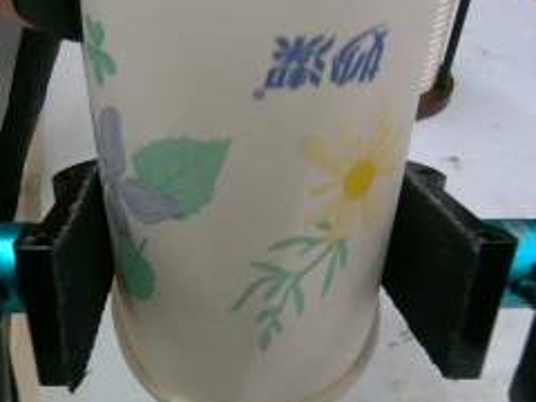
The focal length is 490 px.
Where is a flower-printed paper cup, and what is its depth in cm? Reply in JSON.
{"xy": [255, 50], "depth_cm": 6.4}
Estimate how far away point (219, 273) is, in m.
0.084
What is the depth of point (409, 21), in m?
0.069
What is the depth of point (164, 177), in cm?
7.7
